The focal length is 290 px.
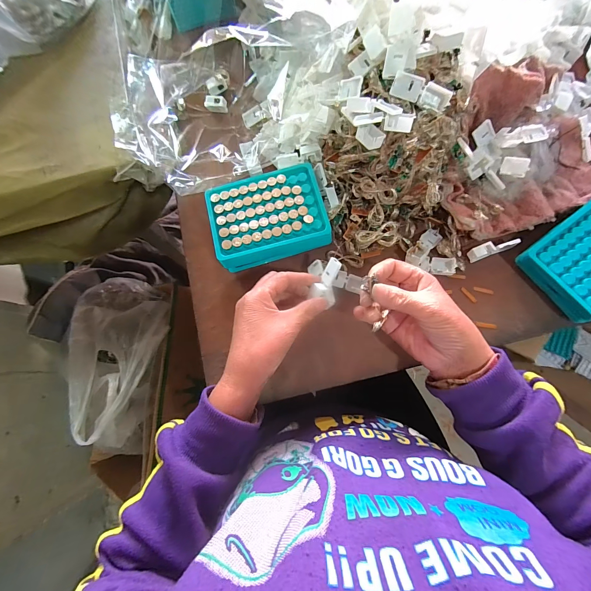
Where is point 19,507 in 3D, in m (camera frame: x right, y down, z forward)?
(-0.500, 0.384, 0.525)

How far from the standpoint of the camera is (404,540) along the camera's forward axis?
178 millimetres

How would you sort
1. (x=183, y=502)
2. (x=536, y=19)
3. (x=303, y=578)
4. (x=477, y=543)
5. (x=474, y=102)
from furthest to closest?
(x=536, y=19) → (x=474, y=102) → (x=183, y=502) → (x=477, y=543) → (x=303, y=578)

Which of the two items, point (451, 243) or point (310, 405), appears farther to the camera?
point (310, 405)

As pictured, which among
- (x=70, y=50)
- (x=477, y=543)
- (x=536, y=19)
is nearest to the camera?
(x=477, y=543)

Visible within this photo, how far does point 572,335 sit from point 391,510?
3.507 ft

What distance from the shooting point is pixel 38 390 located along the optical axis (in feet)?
2.036

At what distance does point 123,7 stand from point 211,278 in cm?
46.8

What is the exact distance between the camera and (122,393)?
1.385 ft

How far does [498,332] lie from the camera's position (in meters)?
0.332

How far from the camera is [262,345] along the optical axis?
10.01 inches

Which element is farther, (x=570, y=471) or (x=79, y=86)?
(x=79, y=86)

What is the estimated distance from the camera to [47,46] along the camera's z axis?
15.77 inches

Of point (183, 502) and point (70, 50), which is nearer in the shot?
point (183, 502)

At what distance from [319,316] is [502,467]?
0.719 ft

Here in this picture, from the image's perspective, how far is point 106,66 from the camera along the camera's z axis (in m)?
0.393

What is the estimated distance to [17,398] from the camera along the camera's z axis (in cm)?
57.3

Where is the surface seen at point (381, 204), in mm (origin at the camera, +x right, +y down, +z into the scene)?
(98, -104, 330)

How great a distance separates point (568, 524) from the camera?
231 millimetres

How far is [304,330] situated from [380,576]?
0.212m

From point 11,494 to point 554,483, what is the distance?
79.7 centimetres

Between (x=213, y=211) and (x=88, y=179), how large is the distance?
16.1 centimetres

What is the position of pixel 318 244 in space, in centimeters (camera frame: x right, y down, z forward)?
(2.8, -6.2, 35.1)
